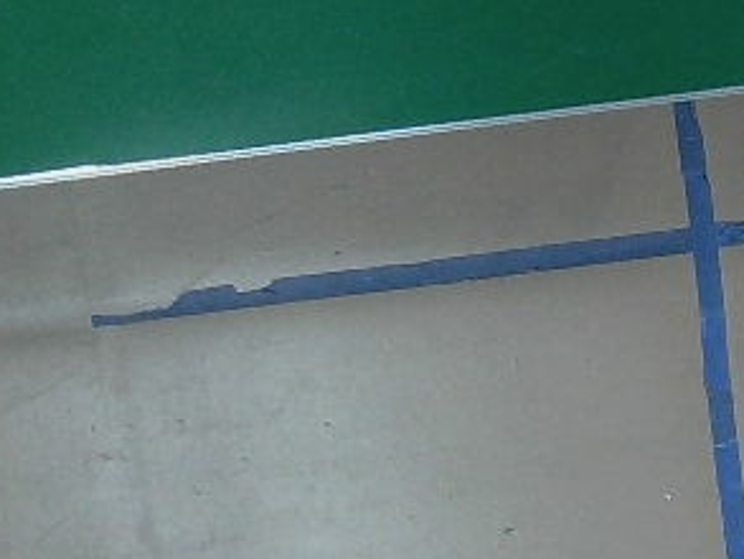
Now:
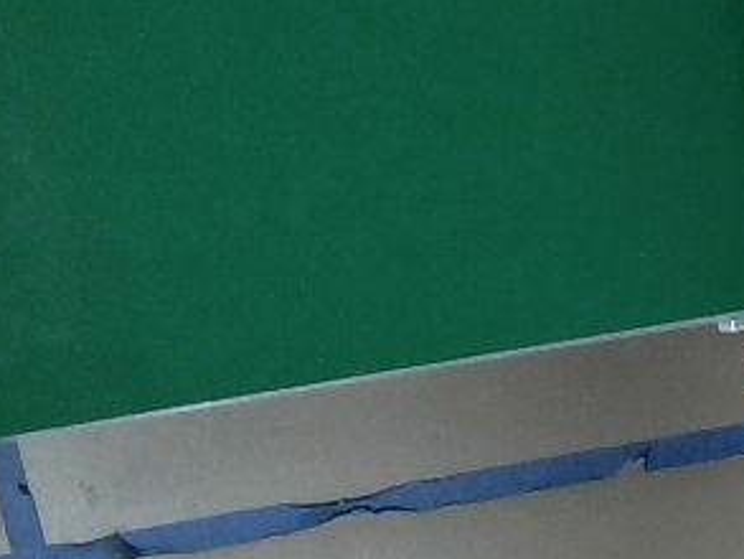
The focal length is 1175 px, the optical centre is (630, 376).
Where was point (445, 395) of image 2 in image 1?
out of view
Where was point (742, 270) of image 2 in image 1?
out of view
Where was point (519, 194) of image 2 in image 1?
out of view
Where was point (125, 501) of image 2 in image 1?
out of view
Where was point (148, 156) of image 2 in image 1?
out of view
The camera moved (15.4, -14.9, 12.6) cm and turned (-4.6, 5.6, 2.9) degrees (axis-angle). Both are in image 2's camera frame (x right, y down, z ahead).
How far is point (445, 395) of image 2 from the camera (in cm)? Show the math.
In image 1: out of view, so can't triangulate
Depth by eye ≈ 34.0 cm
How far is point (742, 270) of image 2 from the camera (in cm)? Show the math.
In image 1: out of view, so can't triangulate
Depth by eye ≈ 27.0 cm
